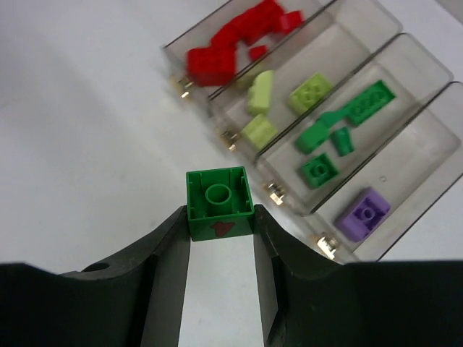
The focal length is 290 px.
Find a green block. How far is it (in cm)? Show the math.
Position in the image: (221, 207)
Edges: (216, 169), (223, 237)
Size in the image = √((223 - 216)² + (237 - 169)²) = 68 px
Real size ≈ 3.6 cm
Distance from the camera = focal length · real size / size in the image = 290 · 3.6 / 68 = 15.4 cm
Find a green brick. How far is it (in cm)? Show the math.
Position in the image: (309, 93)
Edges: (292, 108), (325, 79)
Size in the image = √((325 - 292)² + (108 - 79)²) = 44 px
Real size ≈ 5.4 cm
Distance from the camera = focal length · real size / size in the image = 290 · 5.4 / 44 = 35.6 cm
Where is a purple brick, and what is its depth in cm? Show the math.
Position in the image: (369, 210)
Edges: (345, 234), (382, 197)
Size in the image = √((382 - 345)² + (234 - 197)²) = 52 px
Real size ≈ 6.0 cm
Distance from the camera = focal length · real size / size in the image = 290 · 6.0 / 52 = 33.5 cm
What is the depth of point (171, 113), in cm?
36.6
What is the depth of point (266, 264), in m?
0.087
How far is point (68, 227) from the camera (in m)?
0.341
